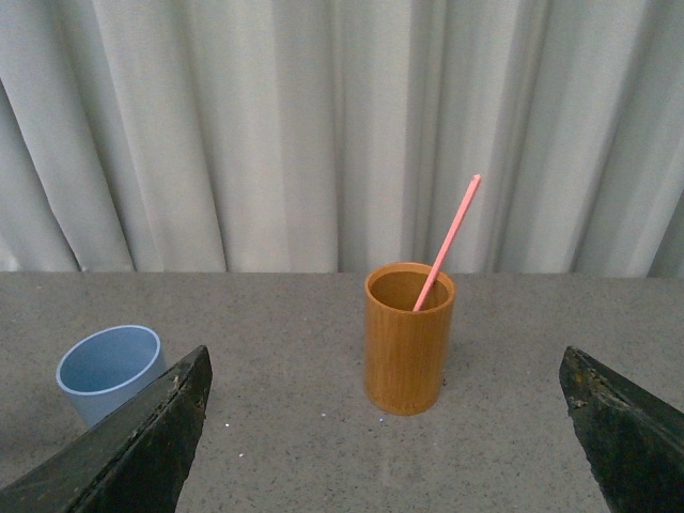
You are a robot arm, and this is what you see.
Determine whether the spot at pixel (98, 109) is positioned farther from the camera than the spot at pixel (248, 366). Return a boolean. True
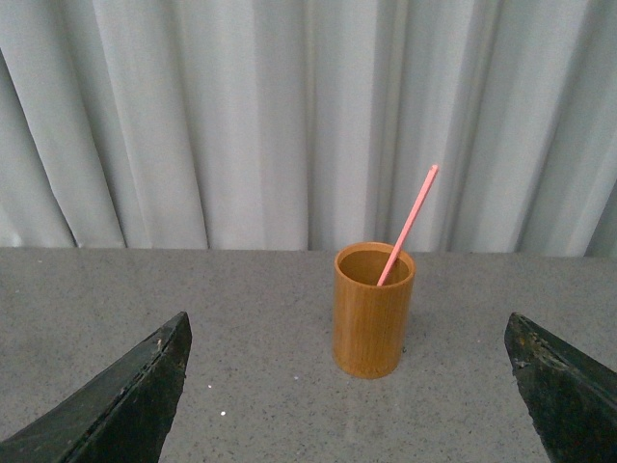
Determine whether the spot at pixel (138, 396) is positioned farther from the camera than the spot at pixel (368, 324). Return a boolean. False
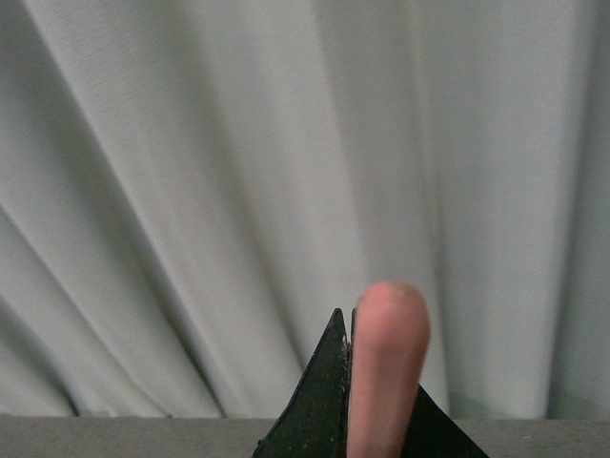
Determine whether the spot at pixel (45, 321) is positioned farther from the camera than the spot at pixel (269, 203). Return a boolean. True
